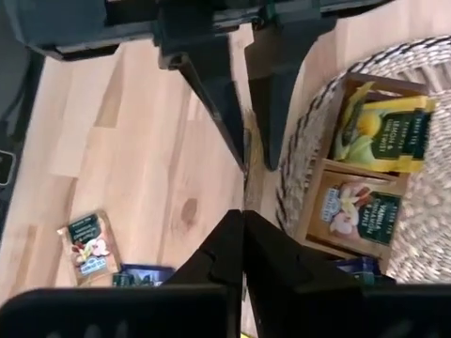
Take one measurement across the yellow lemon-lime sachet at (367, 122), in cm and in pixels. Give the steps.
Physical size ≈ 5.5 cm
Opposite edges: (344, 114), (405, 137)
Size in the image = √((405 − 344)² + (137 − 114)²) = 65 px
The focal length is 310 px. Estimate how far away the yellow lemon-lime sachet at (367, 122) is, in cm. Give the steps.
Depth = focal length × physical size / size in the image = 310 × 5.5 / 65 = 26.2 cm
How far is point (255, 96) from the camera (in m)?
0.171
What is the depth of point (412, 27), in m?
0.335
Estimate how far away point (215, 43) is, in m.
0.132
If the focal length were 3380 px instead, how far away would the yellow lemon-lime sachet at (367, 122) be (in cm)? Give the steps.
Depth = focal length × physical size / size in the image = 3380 × 5.5 / 65 = 286.0 cm
